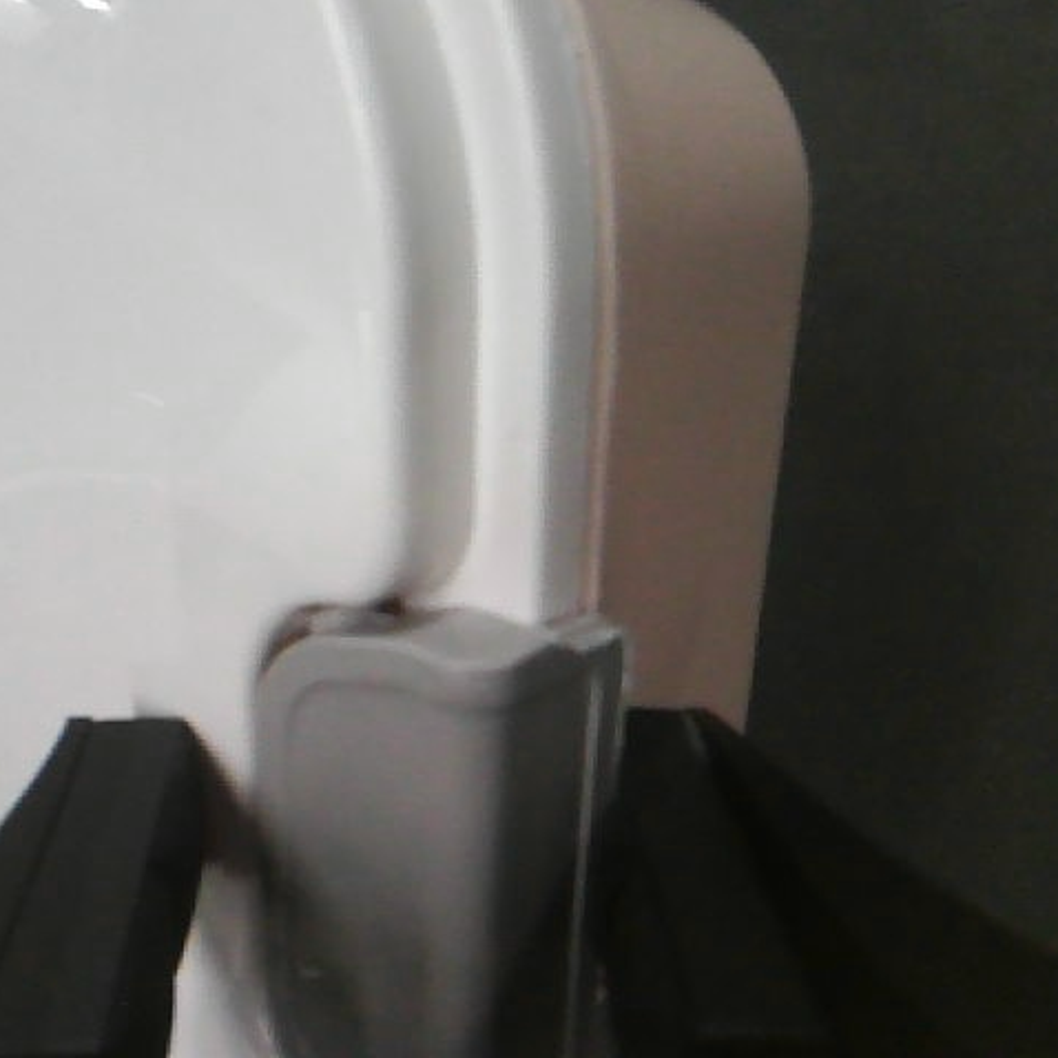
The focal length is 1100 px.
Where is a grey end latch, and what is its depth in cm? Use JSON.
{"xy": [437, 747], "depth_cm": 8.6}
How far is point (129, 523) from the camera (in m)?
0.110
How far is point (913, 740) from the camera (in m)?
0.322
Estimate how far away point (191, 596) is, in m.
0.106
